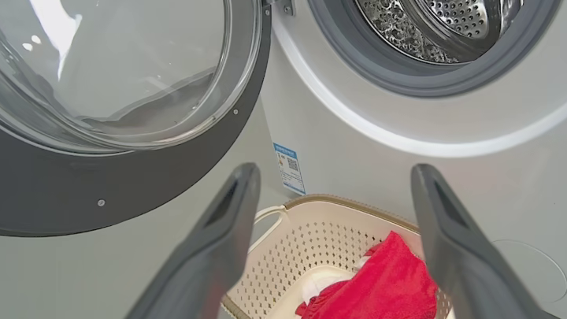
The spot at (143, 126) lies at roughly 419 millimeters from the camera.
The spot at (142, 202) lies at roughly 445 millimeters from the camera.
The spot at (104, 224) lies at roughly 421 millimeters from the camera.
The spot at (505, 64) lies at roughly 390 millimeters from the camera.
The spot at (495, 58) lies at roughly 393 millimeters from the camera.
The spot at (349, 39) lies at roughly 528 millimeters from the camera.
